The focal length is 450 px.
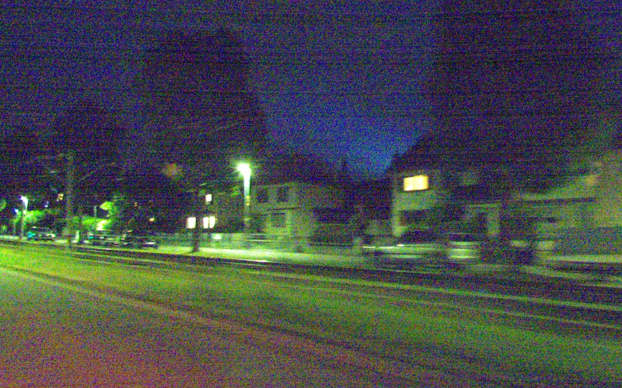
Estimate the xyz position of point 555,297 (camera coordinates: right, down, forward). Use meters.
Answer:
(5.19, 2.12, 9.04)

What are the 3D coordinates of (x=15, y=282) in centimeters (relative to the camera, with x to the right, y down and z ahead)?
(-752, 222, 1205)

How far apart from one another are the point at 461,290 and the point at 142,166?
5054 cm

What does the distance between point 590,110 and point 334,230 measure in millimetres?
18190

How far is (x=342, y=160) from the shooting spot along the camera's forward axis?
79329mm

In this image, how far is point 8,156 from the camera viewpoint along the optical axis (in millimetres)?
54874

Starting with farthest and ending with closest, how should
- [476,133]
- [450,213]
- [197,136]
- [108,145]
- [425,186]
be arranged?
1. [108,145]
2. [425,186]
3. [450,213]
4. [197,136]
5. [476,133]

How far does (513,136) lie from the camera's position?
45.2 ft

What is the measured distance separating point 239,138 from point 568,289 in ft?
72.0

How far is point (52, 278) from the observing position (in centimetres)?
1198

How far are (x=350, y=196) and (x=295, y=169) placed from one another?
3140 centimetres

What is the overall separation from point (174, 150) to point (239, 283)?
67.9 feet

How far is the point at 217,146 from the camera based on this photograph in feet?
85.3

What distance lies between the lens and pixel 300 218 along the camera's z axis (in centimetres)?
4617

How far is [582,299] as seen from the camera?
8672mm

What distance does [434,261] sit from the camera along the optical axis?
51.5ft

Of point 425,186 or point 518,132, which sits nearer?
point 518,132

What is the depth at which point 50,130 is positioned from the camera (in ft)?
138

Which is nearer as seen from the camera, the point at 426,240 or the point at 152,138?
the point at 426,240

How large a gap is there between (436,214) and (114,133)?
3044 cm

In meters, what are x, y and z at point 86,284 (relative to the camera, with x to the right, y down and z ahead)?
(-5.07, 2.00, 10.55)

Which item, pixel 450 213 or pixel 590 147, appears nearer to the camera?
pixel 590 147

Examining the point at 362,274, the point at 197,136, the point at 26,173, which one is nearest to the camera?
the point at 362,274
